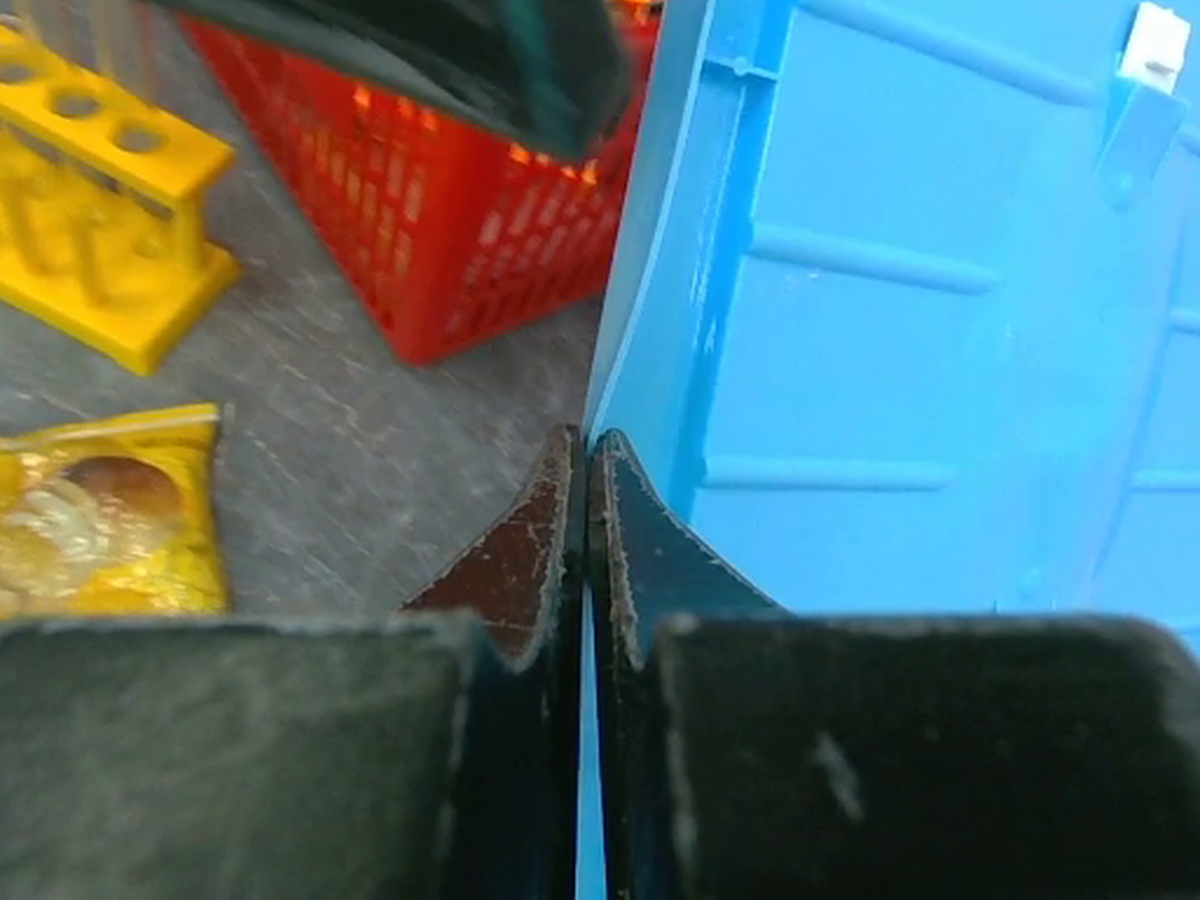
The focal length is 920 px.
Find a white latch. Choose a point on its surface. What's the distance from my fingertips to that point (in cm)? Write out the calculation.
Where the fingertips would meet: pixel (586, 450), depth: about 14.9 cm
White latch: pixel (1152, 59), depth: about 19.5 cm
Forward = object depth - fingertip depth = 19.5 - 14.9 = 4.6 cm
Right of the fingertips: about 12.1 cm
Down from the fingertips: about -7.8 cm
Straight-line distance = sqrt(forward^2 + right^2 + down^2) = sqrt(4.6^2 + 12.1^2 + (-7.8)^2) = 15.1 cm
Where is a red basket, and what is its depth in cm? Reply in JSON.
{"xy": [466, 234], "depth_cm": 37.3}
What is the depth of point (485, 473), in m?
0.462
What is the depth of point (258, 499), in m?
0.418
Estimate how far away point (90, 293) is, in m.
0.427
